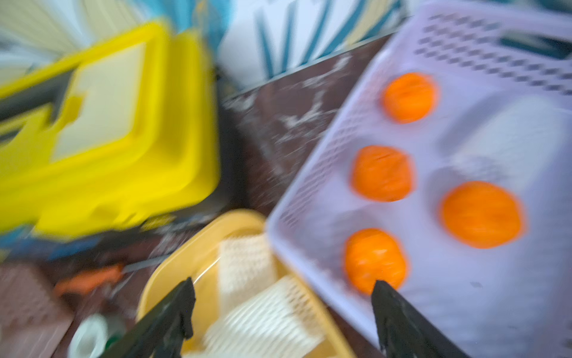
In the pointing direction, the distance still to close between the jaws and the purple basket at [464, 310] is 6.3 cm.
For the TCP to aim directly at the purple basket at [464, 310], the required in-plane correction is 18.2 cm right and 11.3 cm down.
